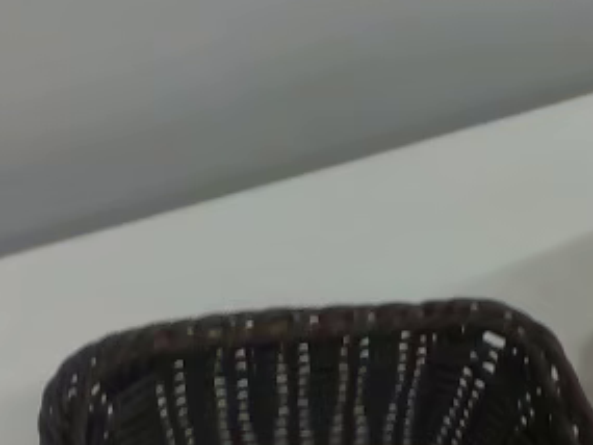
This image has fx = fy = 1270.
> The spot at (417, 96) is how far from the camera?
0.813 metres.
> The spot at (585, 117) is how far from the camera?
0.767 metres.
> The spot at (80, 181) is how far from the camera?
0.757 metres.
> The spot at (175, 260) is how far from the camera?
0.677 metres.
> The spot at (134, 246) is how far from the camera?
0.684 metres.
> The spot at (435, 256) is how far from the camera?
0.682 metres.
